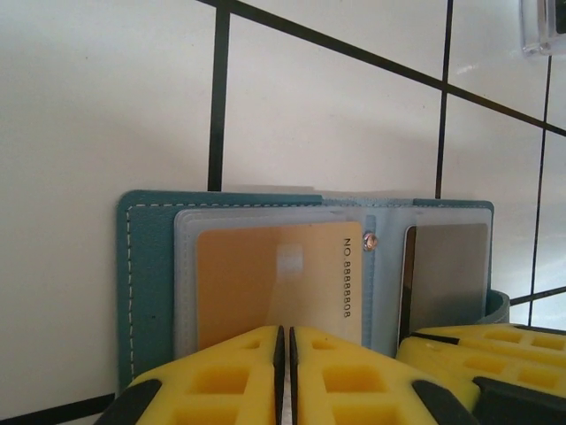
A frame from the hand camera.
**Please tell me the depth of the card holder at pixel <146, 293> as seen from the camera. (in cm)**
I'd say 8.2 centimetres.

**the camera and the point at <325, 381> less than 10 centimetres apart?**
yes

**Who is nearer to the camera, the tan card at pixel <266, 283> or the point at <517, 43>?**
That's the tan card at pixel <266, 283>.

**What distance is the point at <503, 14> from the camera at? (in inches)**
6.6 inches or so.

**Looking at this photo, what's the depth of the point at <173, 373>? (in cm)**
Approximately 6.6 centimetres.

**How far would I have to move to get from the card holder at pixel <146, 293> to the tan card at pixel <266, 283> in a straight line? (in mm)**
My estimate is 31 millimetres.

